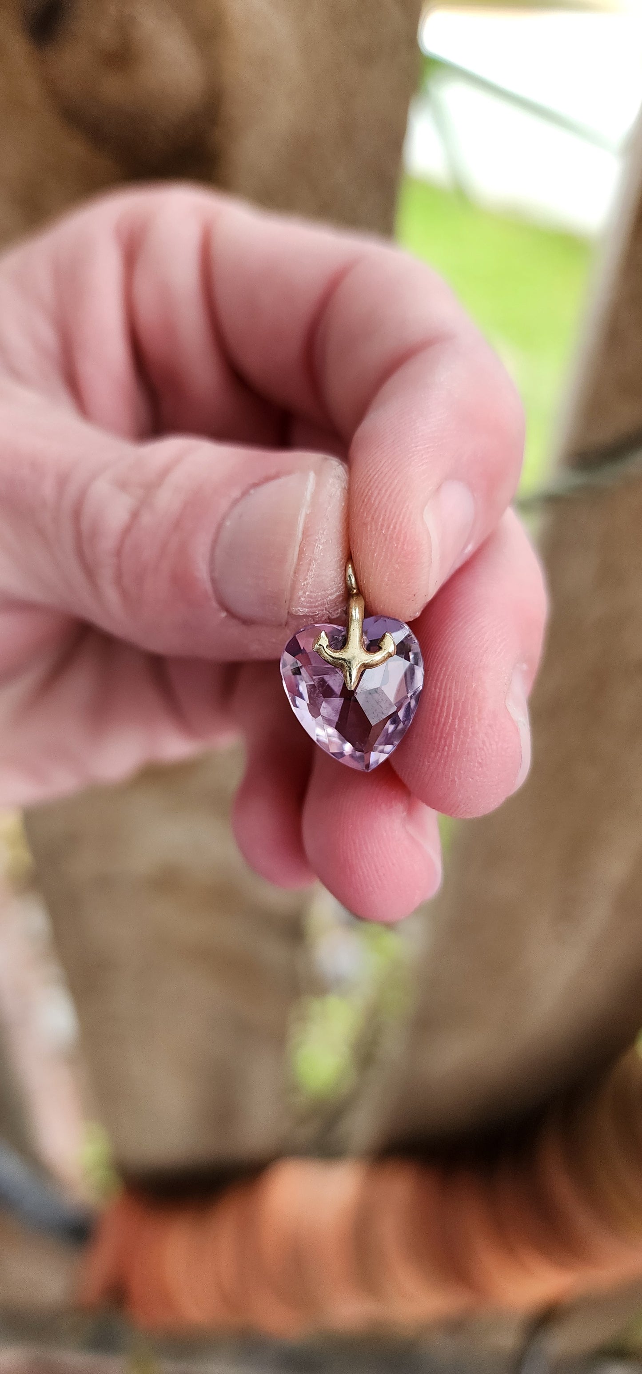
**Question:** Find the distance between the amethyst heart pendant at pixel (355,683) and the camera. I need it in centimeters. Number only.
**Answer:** 9.7

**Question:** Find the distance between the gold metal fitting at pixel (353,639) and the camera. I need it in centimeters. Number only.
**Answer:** 9.8

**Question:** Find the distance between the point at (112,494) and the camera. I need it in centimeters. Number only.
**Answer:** 11.0

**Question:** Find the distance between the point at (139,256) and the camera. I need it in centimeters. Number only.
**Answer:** 13.8

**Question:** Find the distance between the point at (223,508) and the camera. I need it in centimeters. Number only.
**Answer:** 10.4

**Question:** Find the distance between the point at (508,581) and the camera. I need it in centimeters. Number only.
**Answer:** 11.2

